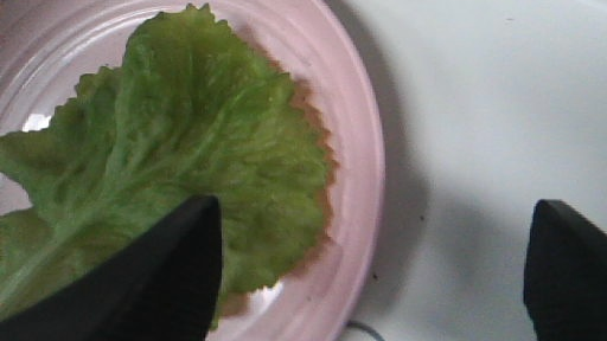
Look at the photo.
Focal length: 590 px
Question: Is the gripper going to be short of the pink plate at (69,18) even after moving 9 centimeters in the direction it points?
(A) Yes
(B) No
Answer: A

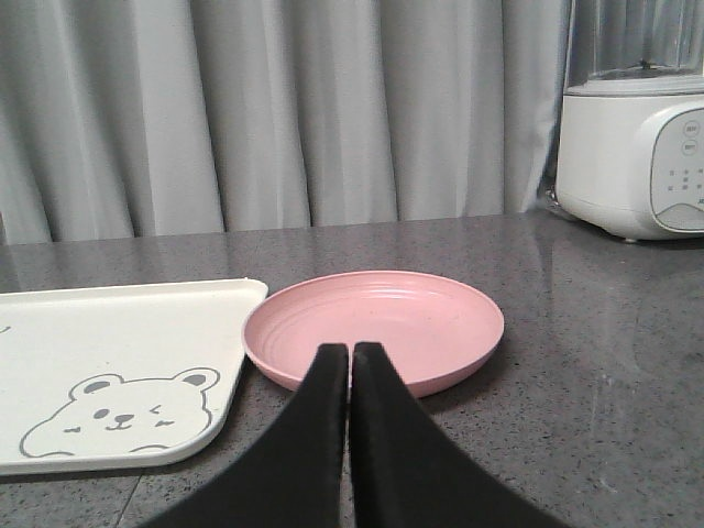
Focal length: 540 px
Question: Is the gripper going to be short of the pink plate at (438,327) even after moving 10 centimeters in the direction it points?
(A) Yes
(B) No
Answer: A

